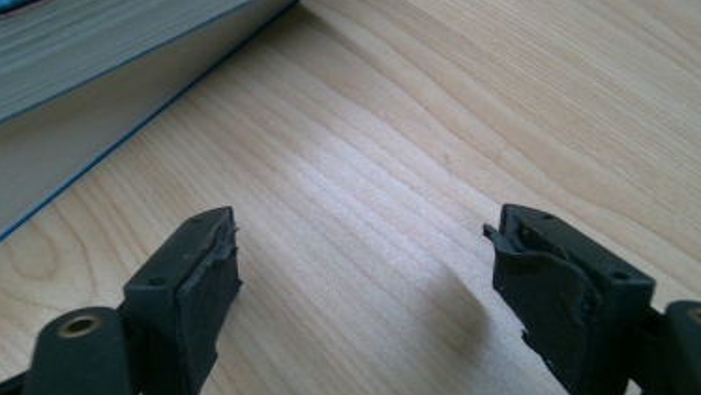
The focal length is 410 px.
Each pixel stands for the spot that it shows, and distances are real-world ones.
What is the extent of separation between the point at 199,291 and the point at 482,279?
7.9 centimetres

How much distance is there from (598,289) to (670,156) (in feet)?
0.367

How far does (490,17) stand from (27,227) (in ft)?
0.585

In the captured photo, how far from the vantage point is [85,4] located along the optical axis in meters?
0.077

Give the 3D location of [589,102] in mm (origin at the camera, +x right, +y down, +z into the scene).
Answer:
(88, -35, 154)

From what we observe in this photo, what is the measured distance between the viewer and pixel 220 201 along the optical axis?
0.116 metres

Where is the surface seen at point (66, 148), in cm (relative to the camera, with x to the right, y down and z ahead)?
(-7.5, -1.3, 10.4)

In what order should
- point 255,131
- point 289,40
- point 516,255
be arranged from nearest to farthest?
1. point 516,255
2. point 255,131
3. point 289,40

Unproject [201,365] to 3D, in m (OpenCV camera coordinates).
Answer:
(-0.025, 0.028, 0.067)

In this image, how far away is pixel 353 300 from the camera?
0.107 metres

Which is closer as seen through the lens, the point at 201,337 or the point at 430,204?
the point at 201,337

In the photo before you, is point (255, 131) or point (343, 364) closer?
point (343, 364)

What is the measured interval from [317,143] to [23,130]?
76 mm

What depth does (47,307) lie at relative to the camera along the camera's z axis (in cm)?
9.6

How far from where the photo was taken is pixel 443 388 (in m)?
0.100

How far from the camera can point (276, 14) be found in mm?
155

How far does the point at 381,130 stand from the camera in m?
0.135

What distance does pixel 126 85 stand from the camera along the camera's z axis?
109mm

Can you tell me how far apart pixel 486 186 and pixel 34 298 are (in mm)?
128

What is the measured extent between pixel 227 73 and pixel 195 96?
14 mm

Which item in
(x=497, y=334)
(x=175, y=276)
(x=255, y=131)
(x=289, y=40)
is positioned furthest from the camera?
(x=289, y=40)

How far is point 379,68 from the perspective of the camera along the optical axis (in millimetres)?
149

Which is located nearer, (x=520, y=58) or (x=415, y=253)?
(x=415, y=253)
